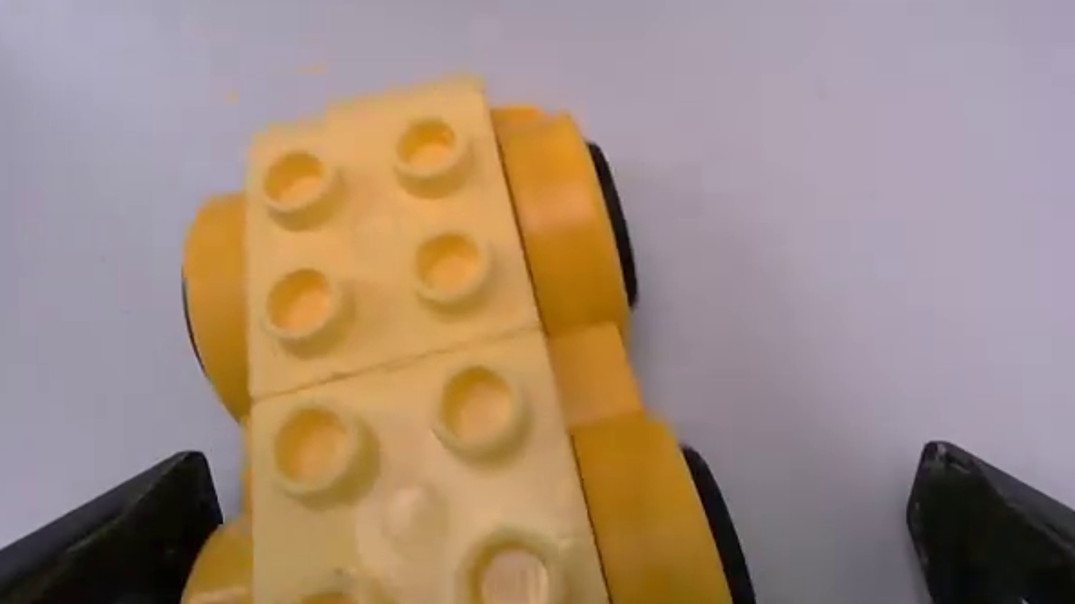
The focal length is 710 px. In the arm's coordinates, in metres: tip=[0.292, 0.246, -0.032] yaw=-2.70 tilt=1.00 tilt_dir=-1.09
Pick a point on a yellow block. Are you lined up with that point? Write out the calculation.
Yellow block: pixel (657, 550)
Spot straight below the gripper: (565, 488)
Gap right in the image ≈ 0.011 m
Gap up in the image ≈ -0.012 m
Image right, in the arm's axes = (cos(yaw), sin(yaw)) = (cos(-2.70), sin(-2.70)) = (-0.904, -0.427)
Image up, in the arm's axes = (-sin(yaw), cos(yaw)) = (0.427, -0.904)
Move = gap right × image right + gap up × image up = 0.011 × (-0.904, -0.427) + (-0.012) × (0.427, -0.904) = (-0.015, 0.006) m
New position = tip + move = (0.292, 0.246) + (-0.015, 0.006) = (0.277, 0.252) m
Distance to move = √((-0.015)² + 0.006²) = 0.016 m
Lined up (within 0.02 m)? 0.016 < 0.02, so yes
